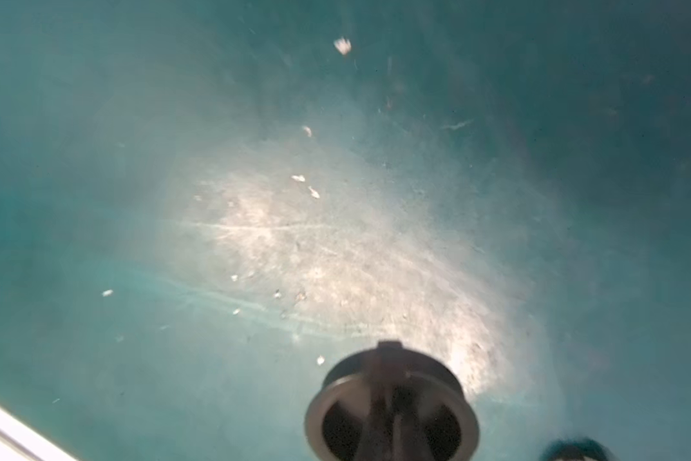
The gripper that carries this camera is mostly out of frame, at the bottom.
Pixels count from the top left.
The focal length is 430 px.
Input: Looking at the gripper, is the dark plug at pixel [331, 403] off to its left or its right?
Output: Confirmed: left.
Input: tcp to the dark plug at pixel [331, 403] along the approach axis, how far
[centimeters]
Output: The dark plug at pixel [331, 403] is 0.5 centimeters ahead.
